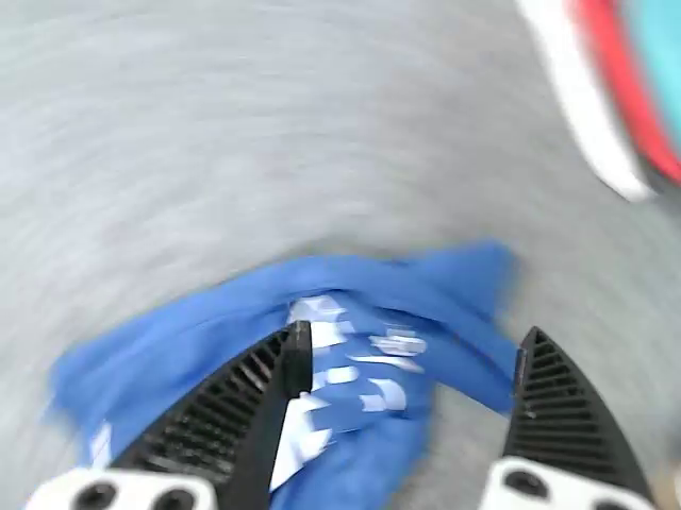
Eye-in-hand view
<question>The blue shirt at (371, 320): more than 0.2 m from the lens or not? Yes or no?</question>
<answer>Yes.</answer>
<question>The spot at (428, 120): more than 0.2 m from the lens or not? Yes or no?</question>
<answer>Yes.</answer>
<question>The spot at (100, 171): more than 0.1 m from the lens or not? Yes or no?</question>
<answer>Yes.</answer>
<question>The spot at (445, 295): more than 0.52 m from the lens or not? Yes or no?</question>
<answer>No.</answer>
